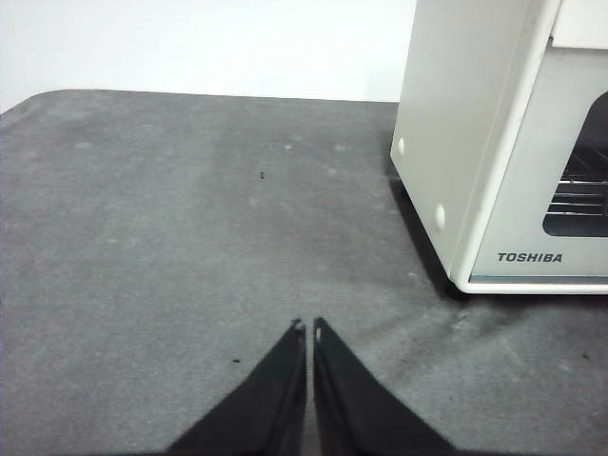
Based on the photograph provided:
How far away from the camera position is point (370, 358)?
0.263 metres

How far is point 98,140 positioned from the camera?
51.9 cm

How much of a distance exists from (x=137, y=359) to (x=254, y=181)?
23.9 centimetres

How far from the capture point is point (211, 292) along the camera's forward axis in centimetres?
30.5

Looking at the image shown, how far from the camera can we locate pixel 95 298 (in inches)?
11.62

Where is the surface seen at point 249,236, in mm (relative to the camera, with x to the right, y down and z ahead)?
(-46, 7, 366)

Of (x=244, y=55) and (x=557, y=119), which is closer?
(x=557, y=119)

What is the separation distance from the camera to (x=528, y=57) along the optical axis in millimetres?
199

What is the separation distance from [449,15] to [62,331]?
12.64 inches

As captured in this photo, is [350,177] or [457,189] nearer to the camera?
[457,189]

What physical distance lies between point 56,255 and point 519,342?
1.101 ft

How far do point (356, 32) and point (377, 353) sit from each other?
0.535 meters

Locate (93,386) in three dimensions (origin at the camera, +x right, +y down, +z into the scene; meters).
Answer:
(-0.114, 0.087, 0.238)

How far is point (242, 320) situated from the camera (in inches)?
11.18

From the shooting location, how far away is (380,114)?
2.136 feet

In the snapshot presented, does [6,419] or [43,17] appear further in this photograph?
[43,17]

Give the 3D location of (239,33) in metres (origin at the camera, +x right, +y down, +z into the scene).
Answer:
(-0.096, -0.288, 0.644)

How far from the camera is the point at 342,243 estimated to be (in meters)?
0.365

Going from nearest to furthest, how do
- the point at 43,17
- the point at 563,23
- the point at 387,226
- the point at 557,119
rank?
the point at 563,23 < the point at 557,119 < the point at 387,226 < the point at 43,17

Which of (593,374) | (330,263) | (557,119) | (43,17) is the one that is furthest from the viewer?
(43,17)

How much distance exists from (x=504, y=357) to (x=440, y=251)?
0.078 meters

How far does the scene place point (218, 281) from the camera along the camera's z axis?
31.5 centimetres

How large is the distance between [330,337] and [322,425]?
1.9cm
